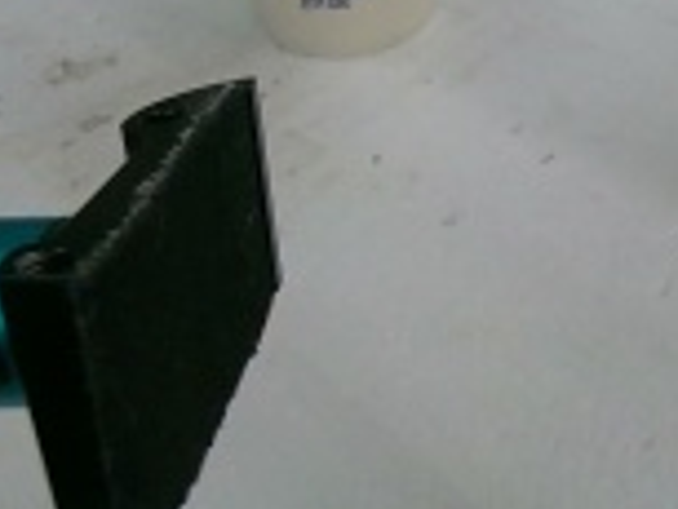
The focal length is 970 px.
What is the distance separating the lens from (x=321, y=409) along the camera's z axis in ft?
0.658

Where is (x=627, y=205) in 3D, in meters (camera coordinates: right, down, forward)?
(0.070, -0.012, 0.225)

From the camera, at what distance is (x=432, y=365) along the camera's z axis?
203 mm

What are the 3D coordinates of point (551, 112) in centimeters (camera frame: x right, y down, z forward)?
(5.8, -3.8, 25.6)

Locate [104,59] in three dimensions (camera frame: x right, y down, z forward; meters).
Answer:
(-0.069, -0.059, 0.307)

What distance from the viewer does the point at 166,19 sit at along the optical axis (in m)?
0.320

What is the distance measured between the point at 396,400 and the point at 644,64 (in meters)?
0.130

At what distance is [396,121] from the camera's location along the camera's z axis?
26.3cm

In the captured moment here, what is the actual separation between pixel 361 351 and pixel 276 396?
19 mm

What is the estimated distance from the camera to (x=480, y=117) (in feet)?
0.851

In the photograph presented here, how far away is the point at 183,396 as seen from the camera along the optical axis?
0.089 meters

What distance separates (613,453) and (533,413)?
1.8 centimetres

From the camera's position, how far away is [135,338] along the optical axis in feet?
0.271

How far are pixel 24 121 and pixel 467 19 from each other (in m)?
0.130

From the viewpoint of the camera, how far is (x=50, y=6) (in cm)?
33.6

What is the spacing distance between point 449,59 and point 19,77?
128 millimetres

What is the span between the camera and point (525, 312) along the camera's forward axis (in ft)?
0.683
